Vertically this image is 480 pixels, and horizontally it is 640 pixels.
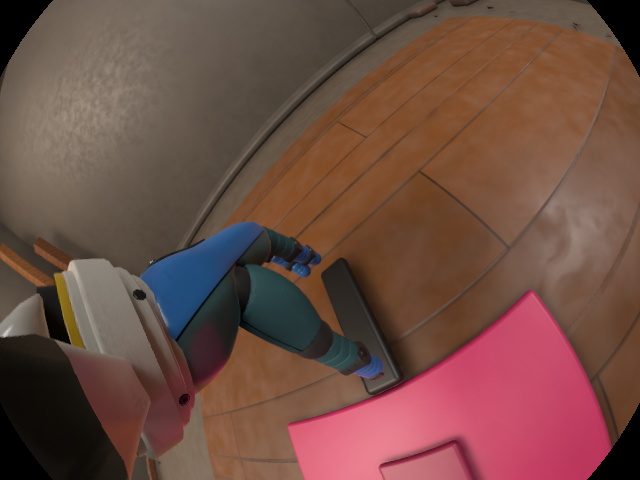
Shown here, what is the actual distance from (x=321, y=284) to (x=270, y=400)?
0.177 metres

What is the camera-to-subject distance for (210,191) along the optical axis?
1242mm

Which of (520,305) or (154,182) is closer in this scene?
(520,305)

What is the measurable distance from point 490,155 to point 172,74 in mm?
1348

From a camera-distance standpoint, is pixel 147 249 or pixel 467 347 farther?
pixel 147 249

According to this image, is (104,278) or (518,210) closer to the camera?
(104,278)

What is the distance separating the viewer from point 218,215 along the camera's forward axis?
97.4 centimetres

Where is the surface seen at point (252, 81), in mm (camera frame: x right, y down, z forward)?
(-360, -845, 898)

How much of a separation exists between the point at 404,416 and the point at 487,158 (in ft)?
0.848

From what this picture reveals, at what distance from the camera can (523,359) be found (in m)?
0.085

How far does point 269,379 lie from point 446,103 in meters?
0.469

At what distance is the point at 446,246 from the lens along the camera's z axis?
0.577ft

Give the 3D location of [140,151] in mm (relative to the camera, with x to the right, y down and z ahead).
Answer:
(-1070, -527, 899)

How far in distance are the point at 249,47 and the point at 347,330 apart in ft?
4.206

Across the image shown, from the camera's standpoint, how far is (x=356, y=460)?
12.0 cm

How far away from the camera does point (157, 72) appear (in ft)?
2.170

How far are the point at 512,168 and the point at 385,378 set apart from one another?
0.230 meters

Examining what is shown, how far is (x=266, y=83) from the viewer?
92.9 centimetres

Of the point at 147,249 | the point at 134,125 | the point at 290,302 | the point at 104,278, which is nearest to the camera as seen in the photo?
the point at 104,278

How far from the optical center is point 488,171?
0.549ft

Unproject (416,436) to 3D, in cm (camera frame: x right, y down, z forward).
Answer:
(7.5, 15.2, 10.6)

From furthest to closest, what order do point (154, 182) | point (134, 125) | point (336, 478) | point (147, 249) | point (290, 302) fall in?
1. point (147, 249)
2. point (154, 182)
3. point (134, 125)
4. point (336, 478)
5. point (290, 302)

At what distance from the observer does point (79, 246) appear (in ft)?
3.358
